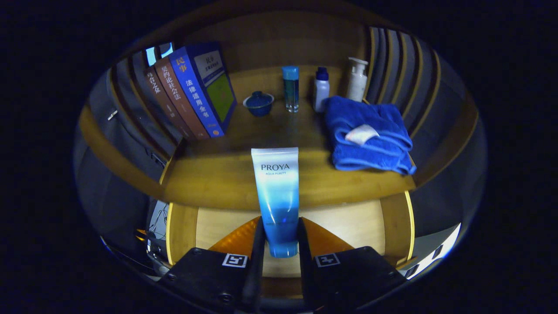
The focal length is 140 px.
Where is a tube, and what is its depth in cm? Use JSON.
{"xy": [277, 196], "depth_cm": 11.0}
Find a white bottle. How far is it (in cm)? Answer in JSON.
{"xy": [321, 89], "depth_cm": 27.3}
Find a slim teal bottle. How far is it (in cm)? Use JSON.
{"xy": [290, 87], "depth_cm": 27.8}
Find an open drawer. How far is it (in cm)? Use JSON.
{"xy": [348, 222], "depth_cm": 28.0}
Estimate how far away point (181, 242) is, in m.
0.21
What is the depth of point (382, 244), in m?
0.23
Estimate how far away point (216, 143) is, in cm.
30.5
